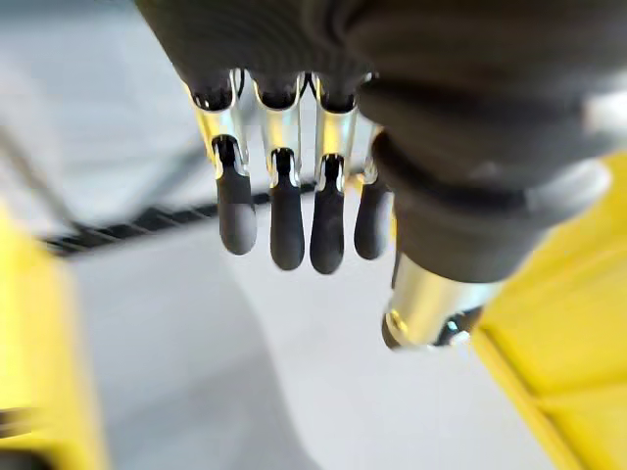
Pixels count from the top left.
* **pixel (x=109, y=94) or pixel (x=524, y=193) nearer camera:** pixel (x=524, y=193)
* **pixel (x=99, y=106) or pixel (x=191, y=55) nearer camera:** pixel (x=191, y=55)
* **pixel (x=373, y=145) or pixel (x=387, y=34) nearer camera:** pixel (x=387, y=34)
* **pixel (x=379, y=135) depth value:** 7.2 centimeters
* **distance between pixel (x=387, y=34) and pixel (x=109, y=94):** 45.2 centimeters
